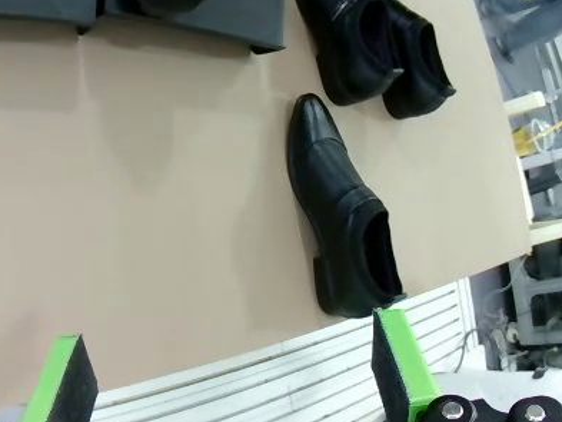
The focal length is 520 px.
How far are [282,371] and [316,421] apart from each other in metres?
0.11

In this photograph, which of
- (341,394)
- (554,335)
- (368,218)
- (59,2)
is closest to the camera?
(59,2)

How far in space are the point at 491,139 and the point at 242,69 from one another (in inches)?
23.69

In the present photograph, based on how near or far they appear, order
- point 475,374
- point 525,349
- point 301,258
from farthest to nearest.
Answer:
point 525,349
point 475,374
point 301,258

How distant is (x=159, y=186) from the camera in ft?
1.67

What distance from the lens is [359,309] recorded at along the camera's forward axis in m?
0.58

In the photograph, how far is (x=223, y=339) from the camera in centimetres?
53.0

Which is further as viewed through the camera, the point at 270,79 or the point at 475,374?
the point at 475,374

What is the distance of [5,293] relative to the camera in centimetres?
39.7

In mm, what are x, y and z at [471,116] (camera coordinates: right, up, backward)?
(366, 176, -936)

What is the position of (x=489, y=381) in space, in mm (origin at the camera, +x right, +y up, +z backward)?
(400, -322, -896)

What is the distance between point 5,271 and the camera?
0.40 metres

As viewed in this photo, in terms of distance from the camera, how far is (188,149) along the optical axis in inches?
21.15

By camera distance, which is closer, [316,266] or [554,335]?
[316,266]

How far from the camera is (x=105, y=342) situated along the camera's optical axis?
44.8 cm

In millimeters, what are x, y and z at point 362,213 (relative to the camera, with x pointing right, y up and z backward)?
(89, -3, -561)

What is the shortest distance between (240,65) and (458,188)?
45.8 centimetres

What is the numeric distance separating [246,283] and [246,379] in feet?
0.69

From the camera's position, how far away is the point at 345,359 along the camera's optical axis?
82.2 cm

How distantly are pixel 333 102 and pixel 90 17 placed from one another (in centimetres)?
36.7

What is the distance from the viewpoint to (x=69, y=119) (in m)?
0.46

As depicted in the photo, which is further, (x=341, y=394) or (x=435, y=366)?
(x=435, y=366)

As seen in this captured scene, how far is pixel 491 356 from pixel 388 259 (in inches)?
88.93
